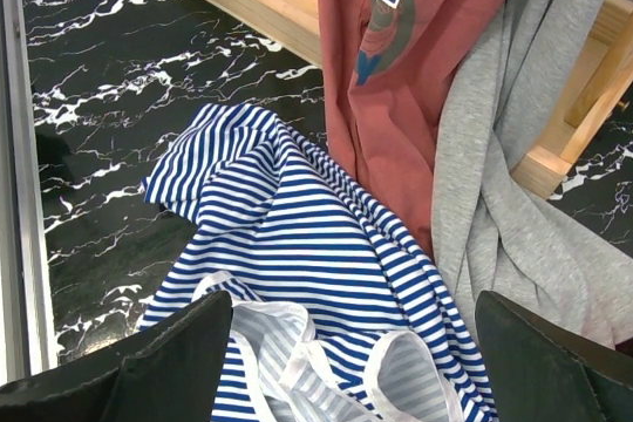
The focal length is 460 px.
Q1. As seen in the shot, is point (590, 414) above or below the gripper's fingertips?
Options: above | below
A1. below

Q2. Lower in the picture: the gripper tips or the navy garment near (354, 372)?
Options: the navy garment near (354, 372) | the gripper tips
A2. the navy garment near (354, 372)

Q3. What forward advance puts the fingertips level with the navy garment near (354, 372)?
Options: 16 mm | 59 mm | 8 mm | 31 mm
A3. 59 mm

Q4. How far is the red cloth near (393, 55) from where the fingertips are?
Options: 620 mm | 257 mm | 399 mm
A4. 257 mm

